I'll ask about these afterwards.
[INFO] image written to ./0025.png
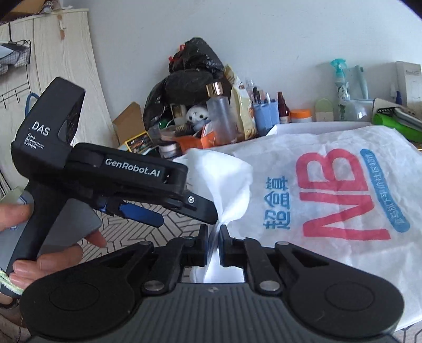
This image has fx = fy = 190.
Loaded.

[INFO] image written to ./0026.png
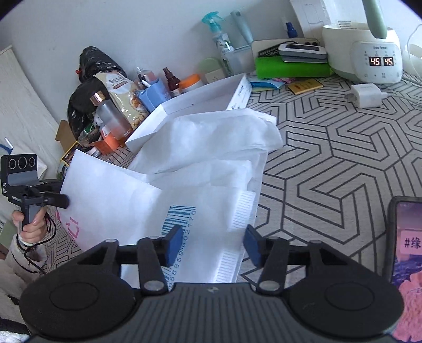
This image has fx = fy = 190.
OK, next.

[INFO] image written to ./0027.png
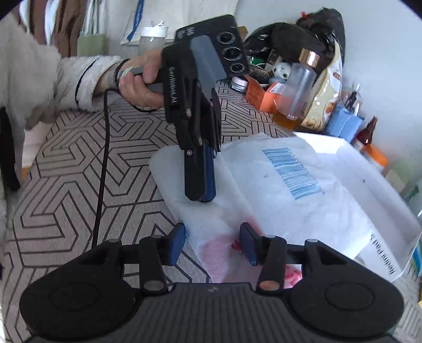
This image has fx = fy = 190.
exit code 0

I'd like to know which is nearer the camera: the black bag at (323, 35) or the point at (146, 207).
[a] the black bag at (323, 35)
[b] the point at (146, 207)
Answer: b
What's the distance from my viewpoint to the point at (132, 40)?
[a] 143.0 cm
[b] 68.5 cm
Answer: b
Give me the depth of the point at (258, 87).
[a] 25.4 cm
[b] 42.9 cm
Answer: b
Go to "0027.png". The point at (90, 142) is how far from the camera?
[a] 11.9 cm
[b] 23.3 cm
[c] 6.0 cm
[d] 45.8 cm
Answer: b
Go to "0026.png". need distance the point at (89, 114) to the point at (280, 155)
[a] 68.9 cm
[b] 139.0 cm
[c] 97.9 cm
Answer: a
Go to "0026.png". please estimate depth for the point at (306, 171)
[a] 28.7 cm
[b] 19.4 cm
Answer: b
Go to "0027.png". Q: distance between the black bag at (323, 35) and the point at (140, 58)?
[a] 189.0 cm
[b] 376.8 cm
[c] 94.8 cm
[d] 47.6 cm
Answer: d
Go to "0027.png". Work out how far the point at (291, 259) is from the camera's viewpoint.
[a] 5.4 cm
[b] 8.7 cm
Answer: b
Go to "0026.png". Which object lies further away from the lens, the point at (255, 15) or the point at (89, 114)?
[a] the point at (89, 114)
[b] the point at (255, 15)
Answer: a
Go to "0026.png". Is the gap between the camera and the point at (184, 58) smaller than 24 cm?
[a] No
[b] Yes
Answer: a
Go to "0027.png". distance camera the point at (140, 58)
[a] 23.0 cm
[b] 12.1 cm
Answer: a
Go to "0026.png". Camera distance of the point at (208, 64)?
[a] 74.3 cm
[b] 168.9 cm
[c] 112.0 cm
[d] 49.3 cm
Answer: d
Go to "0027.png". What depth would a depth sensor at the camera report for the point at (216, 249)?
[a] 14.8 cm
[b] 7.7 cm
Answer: a
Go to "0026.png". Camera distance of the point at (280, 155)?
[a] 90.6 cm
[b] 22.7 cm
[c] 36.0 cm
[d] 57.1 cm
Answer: b
